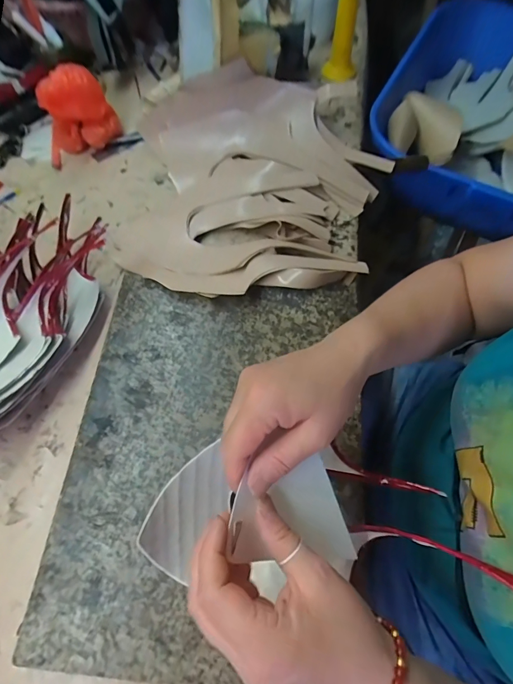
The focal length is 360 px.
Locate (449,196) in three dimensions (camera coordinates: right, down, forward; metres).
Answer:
(0.353, -0.267, 0.655)

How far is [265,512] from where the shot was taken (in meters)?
0.233

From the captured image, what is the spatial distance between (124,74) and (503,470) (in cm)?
88.3

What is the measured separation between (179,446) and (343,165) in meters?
0.471

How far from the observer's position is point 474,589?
0.814 feet

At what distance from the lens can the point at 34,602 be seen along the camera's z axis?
0.319m

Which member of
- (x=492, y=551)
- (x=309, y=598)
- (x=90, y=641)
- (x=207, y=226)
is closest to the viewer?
(x=309, y=598)

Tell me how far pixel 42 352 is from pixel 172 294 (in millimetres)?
158

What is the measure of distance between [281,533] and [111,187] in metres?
0.570

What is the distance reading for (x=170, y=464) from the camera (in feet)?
1.197

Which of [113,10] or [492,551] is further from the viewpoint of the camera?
[113,10]

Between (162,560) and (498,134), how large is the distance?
0.996 meters

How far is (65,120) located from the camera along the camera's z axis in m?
0.563

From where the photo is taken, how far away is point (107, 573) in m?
0.326

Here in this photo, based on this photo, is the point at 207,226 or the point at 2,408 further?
the point at 207,226

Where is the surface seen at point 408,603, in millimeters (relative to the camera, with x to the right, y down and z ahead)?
(173, 298, 407)

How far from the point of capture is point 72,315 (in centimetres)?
44.8

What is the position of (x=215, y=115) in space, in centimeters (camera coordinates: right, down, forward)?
(-6.5, -36.6, 57.6)

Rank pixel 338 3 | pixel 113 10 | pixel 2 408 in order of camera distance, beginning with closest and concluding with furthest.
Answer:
1. pixel 2 408
2. pixel 113 10
3. pixel 338 3

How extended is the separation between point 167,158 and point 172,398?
423mm

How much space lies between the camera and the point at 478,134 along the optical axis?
78.0cm

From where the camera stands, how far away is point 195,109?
21.97 inches

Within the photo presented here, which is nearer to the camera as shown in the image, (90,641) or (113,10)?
(90,641)
